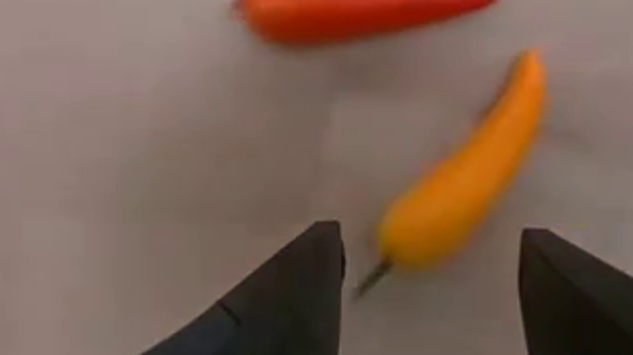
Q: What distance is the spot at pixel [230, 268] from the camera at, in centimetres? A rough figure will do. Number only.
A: 15
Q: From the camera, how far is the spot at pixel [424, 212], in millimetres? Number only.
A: 131
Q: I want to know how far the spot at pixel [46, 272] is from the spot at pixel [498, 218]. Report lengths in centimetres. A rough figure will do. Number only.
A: 10
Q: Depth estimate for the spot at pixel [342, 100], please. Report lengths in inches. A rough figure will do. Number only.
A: 6
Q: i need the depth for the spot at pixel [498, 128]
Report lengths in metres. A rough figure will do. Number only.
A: 0.13
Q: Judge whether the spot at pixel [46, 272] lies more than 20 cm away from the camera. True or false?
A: false
